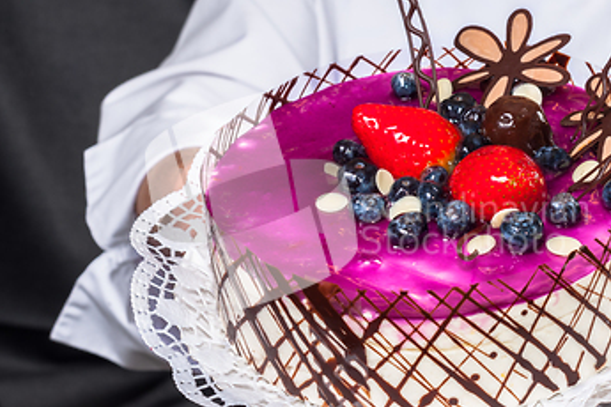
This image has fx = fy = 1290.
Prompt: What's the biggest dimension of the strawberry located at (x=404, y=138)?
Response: 5 centimeters

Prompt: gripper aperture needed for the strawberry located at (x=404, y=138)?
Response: 3 centimeters

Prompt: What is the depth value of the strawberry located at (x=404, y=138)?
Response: 61 centimeters

